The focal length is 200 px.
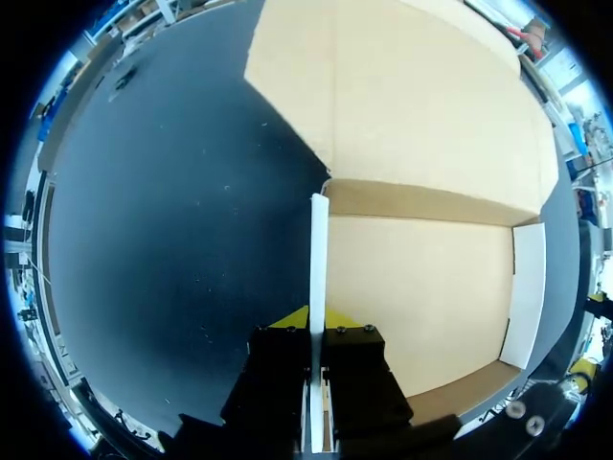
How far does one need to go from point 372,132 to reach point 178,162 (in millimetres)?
142

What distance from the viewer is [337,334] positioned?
0.07 metres

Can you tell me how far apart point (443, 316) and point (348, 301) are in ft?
0.24

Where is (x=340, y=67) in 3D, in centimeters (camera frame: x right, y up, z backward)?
(2.2, 14.8, -12.9)

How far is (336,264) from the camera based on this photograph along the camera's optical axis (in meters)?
0.11

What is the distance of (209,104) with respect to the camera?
0.13 metres

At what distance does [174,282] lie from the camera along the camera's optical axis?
0.11 meters

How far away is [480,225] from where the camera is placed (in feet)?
0.38

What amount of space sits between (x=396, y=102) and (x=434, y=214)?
0.288ft

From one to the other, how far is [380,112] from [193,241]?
154 mm

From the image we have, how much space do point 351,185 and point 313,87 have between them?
0.09 m

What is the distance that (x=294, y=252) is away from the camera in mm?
118

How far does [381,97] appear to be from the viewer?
117 millimetres

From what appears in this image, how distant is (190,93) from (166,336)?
21.5cm

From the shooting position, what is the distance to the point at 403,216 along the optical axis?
0.11 m

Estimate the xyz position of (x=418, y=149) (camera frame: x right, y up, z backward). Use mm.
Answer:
(69, 60, -115)

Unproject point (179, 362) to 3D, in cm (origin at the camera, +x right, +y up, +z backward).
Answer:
(-10.6, -9.8, -10.7)

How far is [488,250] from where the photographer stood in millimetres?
116
